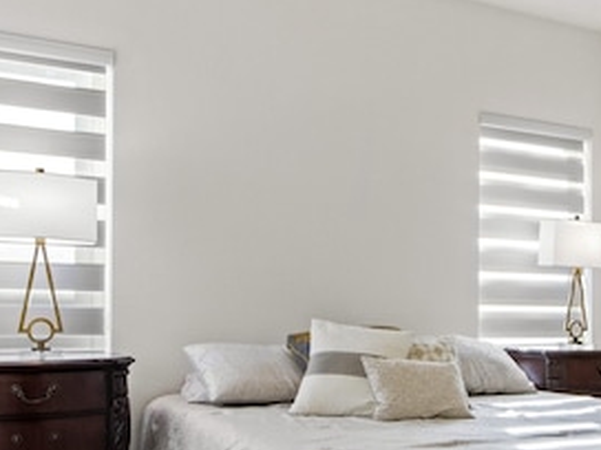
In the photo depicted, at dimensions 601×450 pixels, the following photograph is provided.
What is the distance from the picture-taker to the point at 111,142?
3883 millimetres

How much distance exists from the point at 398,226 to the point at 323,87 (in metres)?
0.83

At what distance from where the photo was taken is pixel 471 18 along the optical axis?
190 inches

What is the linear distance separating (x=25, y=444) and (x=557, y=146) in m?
3.55

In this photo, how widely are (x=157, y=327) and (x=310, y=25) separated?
5.67 feet

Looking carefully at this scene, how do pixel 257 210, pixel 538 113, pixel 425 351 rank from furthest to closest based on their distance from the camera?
pixel 538 113 → pixel 257 210 → pixel 425 351

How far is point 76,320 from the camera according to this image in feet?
12.4

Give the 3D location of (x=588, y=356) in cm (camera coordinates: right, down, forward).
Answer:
(156, 71, 435)

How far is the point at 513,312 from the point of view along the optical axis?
487 centimetres

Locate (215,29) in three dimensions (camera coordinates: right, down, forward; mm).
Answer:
(-401, -933, 4132)

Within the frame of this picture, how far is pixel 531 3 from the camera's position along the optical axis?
15.9ft

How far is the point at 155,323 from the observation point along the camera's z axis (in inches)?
152

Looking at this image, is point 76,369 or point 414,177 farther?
point 414,177

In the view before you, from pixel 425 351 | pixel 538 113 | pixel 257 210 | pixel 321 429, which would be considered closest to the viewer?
pixel 321 429

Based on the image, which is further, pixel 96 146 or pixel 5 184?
pixel 96 146

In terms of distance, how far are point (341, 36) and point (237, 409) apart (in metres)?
2.10

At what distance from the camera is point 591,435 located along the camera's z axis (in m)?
2.65

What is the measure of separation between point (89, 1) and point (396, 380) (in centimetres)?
219

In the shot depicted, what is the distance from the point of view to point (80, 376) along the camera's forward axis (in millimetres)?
3295

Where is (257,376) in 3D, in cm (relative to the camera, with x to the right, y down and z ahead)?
(-18, 65, 352)

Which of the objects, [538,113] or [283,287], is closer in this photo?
[283,287]

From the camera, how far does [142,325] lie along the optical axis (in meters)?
3.83

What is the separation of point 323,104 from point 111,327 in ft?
5.11
